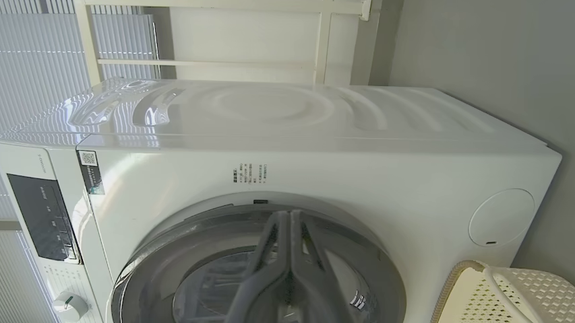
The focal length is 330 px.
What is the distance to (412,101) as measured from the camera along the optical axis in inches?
24.56

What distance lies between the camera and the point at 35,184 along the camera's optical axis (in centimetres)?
42.8

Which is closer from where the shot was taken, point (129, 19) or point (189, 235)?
point (189, 235)

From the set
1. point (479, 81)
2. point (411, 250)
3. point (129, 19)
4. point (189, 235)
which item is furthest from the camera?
point (129, 19)

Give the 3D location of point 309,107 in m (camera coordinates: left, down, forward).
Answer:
(-0.038, -0.093, 0.572)

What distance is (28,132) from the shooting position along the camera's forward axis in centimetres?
44.2

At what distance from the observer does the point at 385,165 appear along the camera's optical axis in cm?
43.9

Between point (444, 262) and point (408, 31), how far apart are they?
2.414 feet

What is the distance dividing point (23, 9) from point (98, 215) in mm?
957

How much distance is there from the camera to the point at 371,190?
1.493 feet

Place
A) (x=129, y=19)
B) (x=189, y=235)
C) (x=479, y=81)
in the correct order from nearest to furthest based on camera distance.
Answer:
1. (x=189, y=235)
2. (x=479, y=81)
3. (x=129, y=19)

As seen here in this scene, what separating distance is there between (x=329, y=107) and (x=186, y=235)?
317 mm

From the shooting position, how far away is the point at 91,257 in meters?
0.479

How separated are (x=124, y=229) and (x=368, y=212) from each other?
0.350 metres

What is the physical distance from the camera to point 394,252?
507 mm

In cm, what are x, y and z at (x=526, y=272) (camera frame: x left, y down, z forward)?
(-31.8, 14.9, 43.3)

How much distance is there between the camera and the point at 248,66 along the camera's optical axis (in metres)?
1.091

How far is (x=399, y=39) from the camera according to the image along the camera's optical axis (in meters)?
1.033

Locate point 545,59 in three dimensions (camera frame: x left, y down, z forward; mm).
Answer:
(-408, -161, 518)

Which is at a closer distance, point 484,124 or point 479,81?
point 484,124

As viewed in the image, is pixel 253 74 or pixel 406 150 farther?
pixel 253 74

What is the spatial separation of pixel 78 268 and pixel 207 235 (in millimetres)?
234

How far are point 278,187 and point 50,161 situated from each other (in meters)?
0.299
